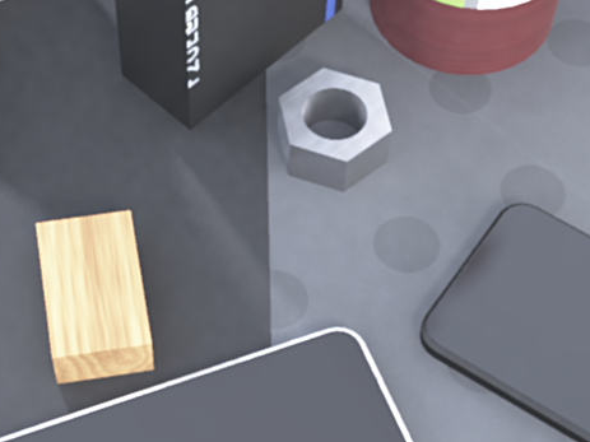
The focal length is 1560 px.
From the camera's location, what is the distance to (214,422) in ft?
1.73

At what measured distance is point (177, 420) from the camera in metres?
0.53

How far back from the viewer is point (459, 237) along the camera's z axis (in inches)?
22.87

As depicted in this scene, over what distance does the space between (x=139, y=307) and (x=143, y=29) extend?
4.27 inches

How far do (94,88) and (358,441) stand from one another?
184 mm

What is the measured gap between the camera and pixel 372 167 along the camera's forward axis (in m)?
0.59

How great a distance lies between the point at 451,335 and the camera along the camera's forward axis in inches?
21.59

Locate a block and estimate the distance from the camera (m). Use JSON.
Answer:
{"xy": [94, 297], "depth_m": 0.539}

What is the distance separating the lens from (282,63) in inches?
24.55

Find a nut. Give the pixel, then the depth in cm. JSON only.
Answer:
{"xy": [340, 106], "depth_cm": 60.0}

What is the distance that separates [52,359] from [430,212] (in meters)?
0.15

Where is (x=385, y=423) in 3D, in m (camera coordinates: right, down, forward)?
(0.031, 0.069, 0.528)

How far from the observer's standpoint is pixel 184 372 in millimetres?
545

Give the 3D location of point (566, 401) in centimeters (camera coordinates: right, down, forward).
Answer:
(9.3, 6.2, 53.6)

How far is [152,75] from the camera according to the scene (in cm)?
59.6
